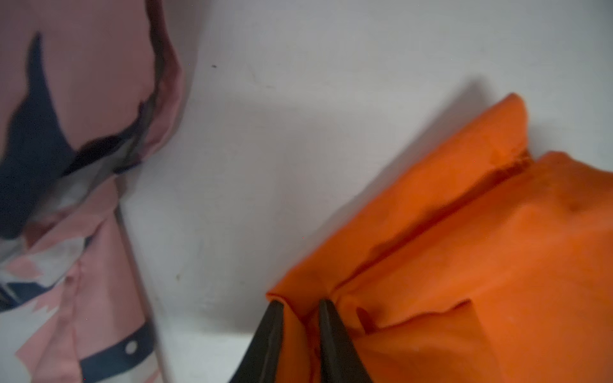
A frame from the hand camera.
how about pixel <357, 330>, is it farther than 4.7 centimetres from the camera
Yes.
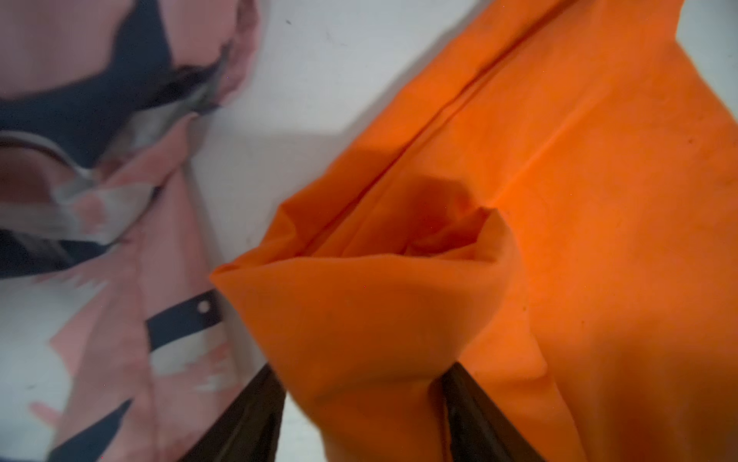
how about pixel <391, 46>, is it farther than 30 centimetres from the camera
No.
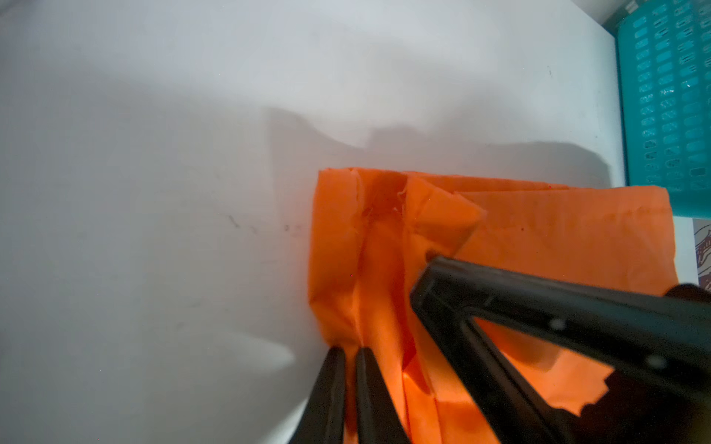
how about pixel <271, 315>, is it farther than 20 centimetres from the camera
No.
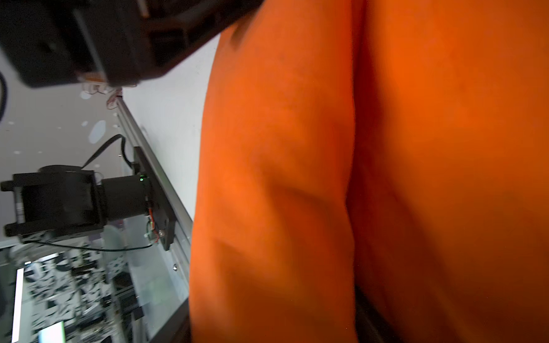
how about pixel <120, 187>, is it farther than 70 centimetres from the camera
No.
